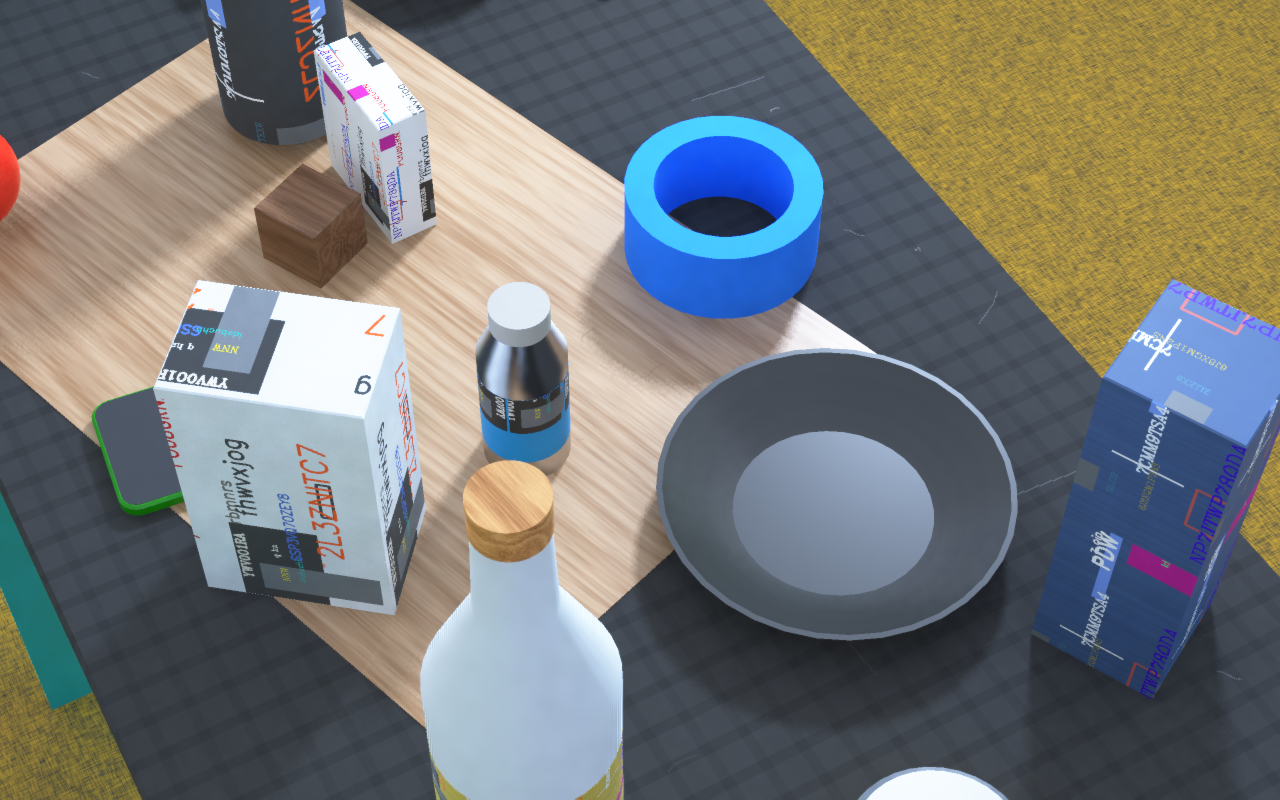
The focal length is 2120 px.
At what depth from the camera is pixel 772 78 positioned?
1.269 meters

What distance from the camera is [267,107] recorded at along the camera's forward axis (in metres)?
1.200

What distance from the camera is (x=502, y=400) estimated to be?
40.70 inches

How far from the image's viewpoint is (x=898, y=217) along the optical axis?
3.932 feet

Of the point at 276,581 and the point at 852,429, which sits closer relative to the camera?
the point at 276,581

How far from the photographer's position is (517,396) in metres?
1.028

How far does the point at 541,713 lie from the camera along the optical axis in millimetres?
762

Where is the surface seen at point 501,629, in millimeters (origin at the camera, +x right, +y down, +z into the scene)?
(-48, 80, 742)

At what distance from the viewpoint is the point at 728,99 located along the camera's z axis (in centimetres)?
125.8

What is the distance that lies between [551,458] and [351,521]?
137mm

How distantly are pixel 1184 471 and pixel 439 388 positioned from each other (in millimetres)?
410

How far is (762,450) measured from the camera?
3.573ft

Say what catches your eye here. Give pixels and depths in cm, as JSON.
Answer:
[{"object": "box", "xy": [376, 136], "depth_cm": 112.0}, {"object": "plate", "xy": [836, 494], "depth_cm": 107.2}]

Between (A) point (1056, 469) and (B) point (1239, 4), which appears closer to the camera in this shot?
(A) point (1056, 469)

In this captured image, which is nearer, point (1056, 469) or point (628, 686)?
point (628, 686)

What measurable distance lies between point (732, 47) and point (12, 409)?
1.562 ft

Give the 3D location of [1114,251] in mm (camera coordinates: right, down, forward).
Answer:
(543, -170, 2427)

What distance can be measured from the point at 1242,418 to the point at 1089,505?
0.096 m
